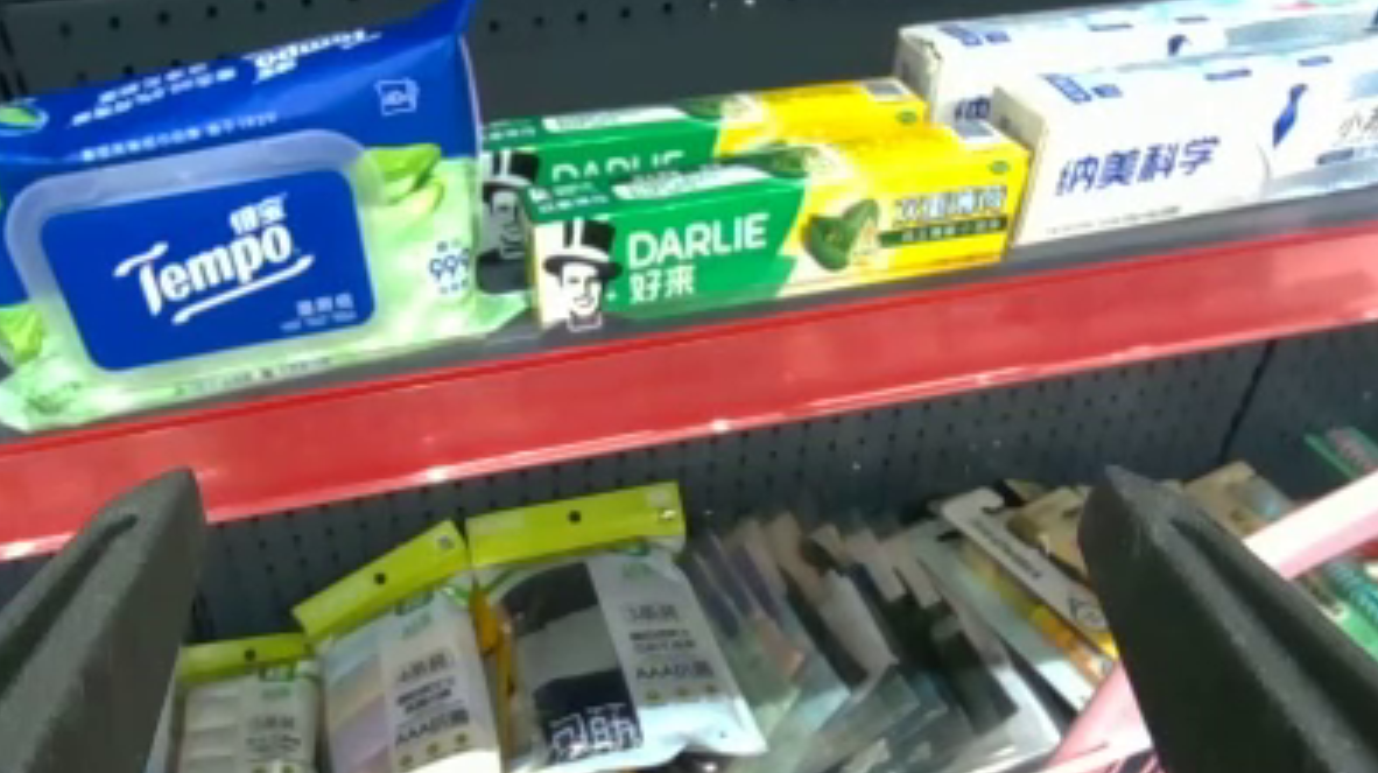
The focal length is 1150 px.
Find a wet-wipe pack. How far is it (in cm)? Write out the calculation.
Position in the image: (197, 222)
Edges: (147, 78), (209, 394)
Apparent size = √((209 − 147)² + (394 − 78)²) = 322 px
Real size ≈ 10.3 cm
Depth = focal length × real size ÷ apparent size = 1150 × 10.3 ÷ 322 = 36.8 cm
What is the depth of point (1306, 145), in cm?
48.7
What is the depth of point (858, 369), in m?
0.47
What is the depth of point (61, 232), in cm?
35.5
